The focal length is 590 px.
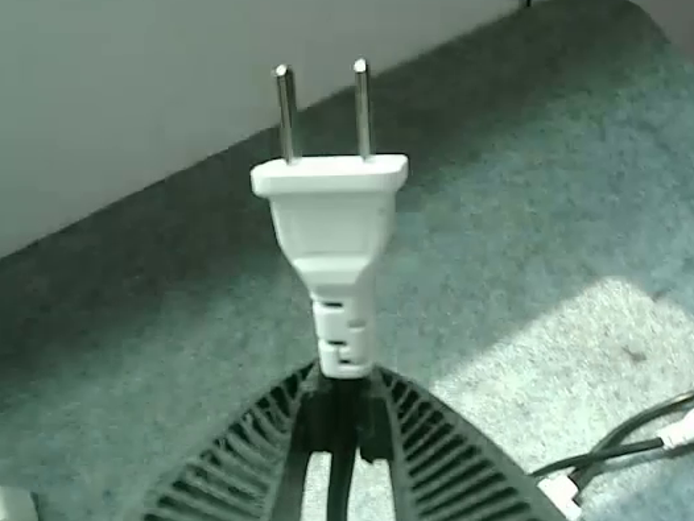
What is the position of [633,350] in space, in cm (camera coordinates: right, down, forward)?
(16.0, 5.0, 32.2)

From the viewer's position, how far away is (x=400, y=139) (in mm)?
407

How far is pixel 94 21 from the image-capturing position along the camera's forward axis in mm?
308

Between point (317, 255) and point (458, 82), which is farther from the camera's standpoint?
point (458, 82)

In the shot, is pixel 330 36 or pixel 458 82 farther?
pixel 458 82

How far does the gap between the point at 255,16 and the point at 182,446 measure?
24.4 cm

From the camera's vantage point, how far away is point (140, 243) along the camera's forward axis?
1.294ft

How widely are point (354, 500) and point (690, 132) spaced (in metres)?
0.31

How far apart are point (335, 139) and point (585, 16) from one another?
21.2cm

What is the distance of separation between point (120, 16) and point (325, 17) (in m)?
0.12

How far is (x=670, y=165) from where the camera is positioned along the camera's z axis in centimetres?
37.1

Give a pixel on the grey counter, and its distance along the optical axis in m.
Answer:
(587, 333), 0.330 m

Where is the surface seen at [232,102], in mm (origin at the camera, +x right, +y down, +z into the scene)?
(-73, -102, 391)

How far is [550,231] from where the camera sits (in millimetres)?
361

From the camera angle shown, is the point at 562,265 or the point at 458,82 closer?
the point at 562,265

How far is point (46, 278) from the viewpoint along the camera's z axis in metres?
0.39

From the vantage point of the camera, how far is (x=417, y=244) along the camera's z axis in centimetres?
37.0

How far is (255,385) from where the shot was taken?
34.2cm

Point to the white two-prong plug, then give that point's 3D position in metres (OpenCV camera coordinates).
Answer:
(330, 216), at (-0.003, -0.007, 0.102)
